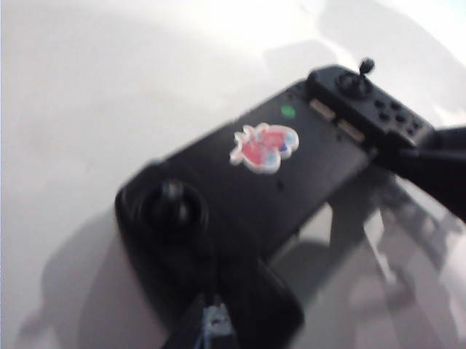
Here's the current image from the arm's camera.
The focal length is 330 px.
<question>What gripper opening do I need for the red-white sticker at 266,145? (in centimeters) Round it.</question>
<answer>Around 4 centimeters, I'd say.</answer>
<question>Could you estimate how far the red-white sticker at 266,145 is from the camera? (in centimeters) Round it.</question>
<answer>The red-white sticker at 266,145 sits about 21 centimeters away.</answer>
